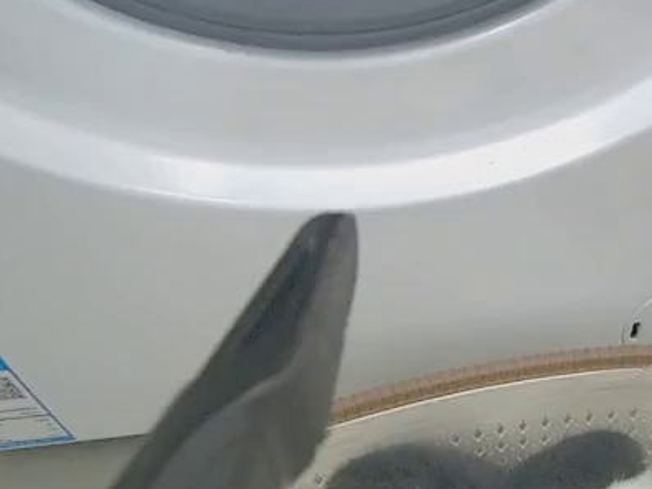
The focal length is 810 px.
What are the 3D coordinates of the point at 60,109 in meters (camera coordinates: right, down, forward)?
(-0.114, -0.060, 0.390)

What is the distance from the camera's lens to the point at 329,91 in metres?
0.38

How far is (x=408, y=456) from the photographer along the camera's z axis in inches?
16.49

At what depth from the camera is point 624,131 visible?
1.176 ft

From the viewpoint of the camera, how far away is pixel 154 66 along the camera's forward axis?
372 millimetres

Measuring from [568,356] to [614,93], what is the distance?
142 mm

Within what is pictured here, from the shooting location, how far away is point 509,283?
446 mm

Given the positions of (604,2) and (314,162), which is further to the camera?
(314,162)

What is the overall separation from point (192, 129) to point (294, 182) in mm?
52

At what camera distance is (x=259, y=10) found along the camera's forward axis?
1.138 feet

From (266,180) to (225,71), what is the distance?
6.0cm

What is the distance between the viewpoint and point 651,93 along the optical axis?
1.151 feet

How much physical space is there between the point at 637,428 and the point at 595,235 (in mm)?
117

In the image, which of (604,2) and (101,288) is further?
(101,288)

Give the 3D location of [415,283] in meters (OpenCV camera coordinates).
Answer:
(0.048, 0.022, 0.447)

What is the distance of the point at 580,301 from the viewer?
1.504 ft

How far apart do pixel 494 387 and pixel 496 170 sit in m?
0.12

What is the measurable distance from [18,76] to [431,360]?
27.2 cm

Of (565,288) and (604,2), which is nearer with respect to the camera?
(604,2)

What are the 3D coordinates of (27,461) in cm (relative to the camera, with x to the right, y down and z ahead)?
(-19.7, 14.7, 62.5)

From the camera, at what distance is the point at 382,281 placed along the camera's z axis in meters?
0.45
